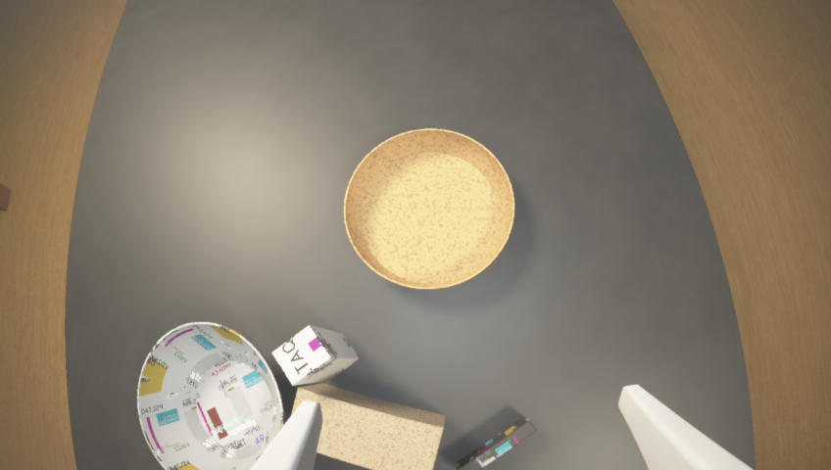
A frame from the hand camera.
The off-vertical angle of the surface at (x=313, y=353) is 90°.
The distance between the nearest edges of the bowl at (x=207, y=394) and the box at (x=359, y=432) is 6 millimetres.
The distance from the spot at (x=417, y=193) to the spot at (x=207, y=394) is 286 millimetres.
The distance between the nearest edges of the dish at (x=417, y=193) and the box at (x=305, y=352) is 61 millimetres.
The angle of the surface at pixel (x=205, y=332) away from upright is 26°.
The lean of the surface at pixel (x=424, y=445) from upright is 90°.
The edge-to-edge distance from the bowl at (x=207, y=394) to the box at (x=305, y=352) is 21 millimetres.
